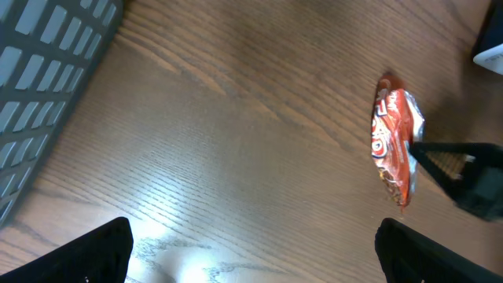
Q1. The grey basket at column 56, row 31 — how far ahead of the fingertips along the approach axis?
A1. 12.6 centimeters

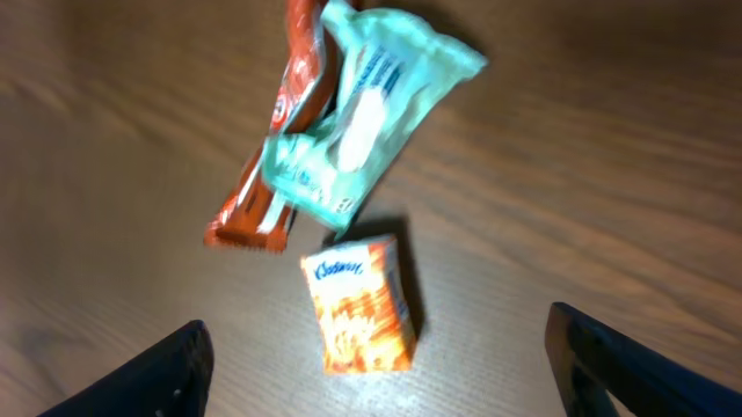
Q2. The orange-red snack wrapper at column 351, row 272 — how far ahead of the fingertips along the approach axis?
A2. 9.7 centimeters

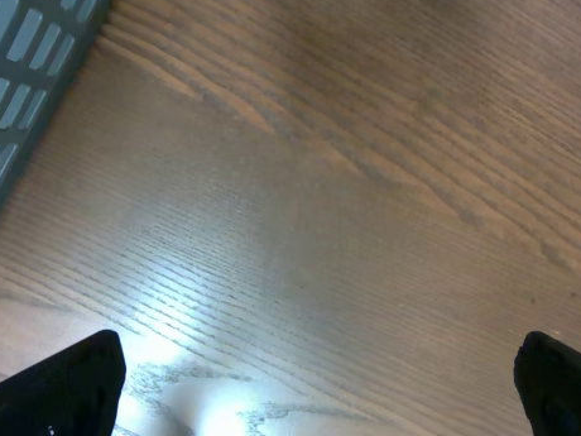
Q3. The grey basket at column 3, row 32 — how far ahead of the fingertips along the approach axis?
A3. 12.6 centimeters

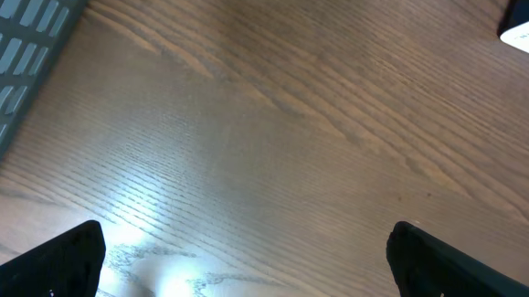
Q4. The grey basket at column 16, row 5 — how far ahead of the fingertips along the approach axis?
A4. 12.6 centimeters

